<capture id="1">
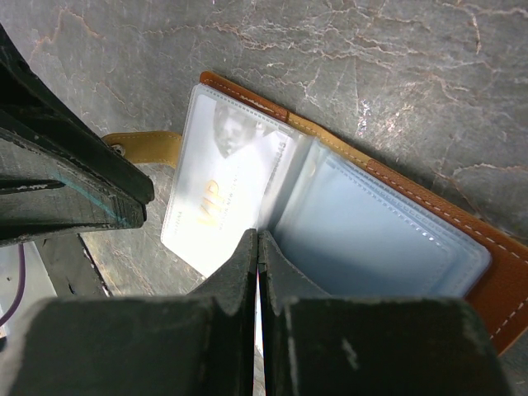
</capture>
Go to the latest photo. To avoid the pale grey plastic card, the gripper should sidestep left.
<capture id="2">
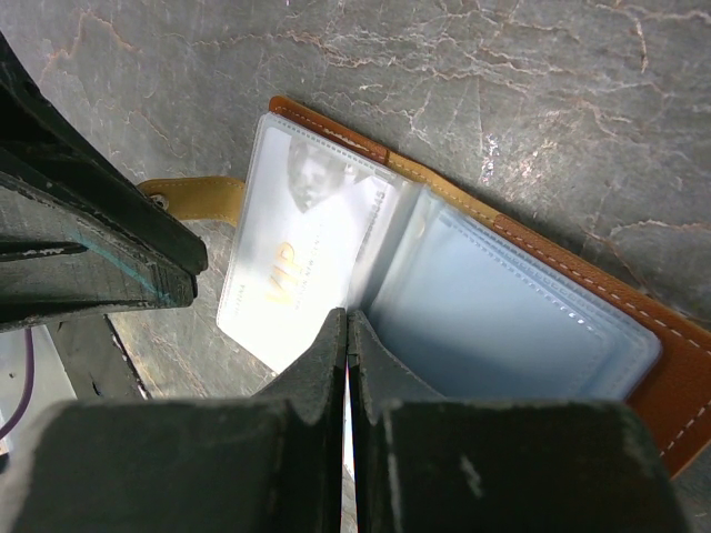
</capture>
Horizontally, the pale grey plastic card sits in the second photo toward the right.
